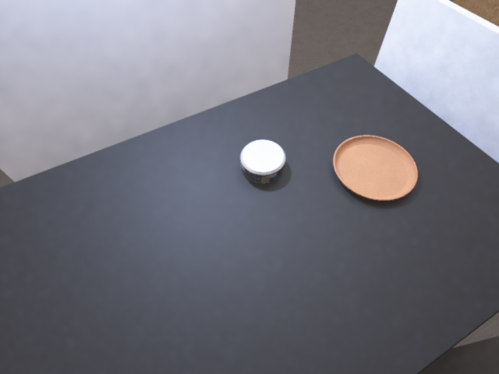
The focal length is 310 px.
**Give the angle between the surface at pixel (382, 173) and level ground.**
About 0 deg

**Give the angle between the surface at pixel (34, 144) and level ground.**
About 90 deg

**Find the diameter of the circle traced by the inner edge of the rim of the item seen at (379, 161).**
About 0.150 m

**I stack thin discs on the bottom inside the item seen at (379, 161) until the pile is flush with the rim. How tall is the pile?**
About 0.012 m

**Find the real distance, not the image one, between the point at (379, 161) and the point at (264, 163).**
About 0.230 m

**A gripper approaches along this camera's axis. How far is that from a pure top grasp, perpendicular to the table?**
About 34 deg

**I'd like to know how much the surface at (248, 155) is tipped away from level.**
About 0 deg

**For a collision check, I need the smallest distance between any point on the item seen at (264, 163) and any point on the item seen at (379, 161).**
About 0.092 m

